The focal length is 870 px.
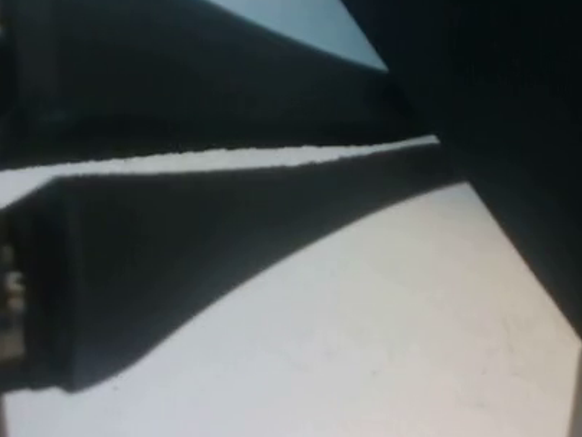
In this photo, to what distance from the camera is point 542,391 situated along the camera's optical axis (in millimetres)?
168

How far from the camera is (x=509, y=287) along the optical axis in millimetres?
166

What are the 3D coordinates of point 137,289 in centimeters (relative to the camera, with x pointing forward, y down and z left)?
(10.9, 0.9, 1.9)

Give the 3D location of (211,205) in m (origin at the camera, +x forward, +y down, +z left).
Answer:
(0.116, -0.002, 0.011)

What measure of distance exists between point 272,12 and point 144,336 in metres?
0.088

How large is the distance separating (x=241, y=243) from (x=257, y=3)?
0.077m

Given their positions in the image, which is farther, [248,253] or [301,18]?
[301,18]

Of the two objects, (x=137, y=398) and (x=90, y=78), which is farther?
(x=137, y=398)

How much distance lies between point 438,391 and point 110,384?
0.088 m

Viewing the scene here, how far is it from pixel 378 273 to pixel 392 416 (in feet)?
0.105

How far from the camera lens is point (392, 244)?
0.577 feet

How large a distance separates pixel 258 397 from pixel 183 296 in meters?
0.093

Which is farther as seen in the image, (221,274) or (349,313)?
(349,313)

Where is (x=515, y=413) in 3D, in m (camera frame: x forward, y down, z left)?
(0.172, 0.039, -0.045)

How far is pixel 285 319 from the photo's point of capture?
7.58 inches

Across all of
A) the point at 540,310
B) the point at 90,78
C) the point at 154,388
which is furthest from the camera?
the point at 154,388

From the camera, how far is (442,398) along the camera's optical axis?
0.179 m

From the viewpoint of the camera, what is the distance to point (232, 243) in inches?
4.63

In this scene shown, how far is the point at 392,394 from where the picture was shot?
18.4 cm

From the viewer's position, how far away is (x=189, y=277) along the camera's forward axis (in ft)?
0.374

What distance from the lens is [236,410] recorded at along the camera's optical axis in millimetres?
206

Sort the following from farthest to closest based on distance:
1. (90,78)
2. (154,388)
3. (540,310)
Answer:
(154,388) → (540,310) → (90,78)
